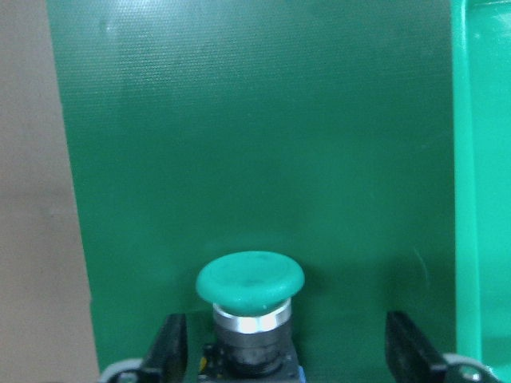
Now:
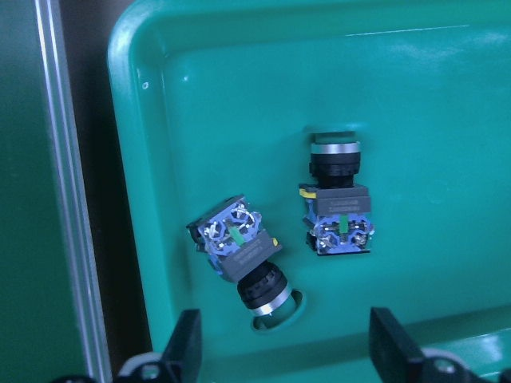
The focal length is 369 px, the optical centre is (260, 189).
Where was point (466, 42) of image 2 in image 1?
out of view
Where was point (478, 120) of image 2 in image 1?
out of view
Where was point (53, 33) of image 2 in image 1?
out of view
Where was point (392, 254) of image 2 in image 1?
out of view
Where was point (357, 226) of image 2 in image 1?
out of view
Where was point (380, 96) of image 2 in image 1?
out of view
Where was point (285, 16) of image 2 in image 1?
out of view
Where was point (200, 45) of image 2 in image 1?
out of view
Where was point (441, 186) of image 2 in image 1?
out of view
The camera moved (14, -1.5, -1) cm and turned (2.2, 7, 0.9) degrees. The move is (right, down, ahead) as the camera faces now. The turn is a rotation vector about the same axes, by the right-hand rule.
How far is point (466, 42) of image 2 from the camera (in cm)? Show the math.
Same point in image 1: out of view, so can't triangulate
Depth ≈ 24.5 cm
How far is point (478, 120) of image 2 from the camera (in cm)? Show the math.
Same point in image 1: out of view, so can't triangulate
Depth ≈ 25.2 cm
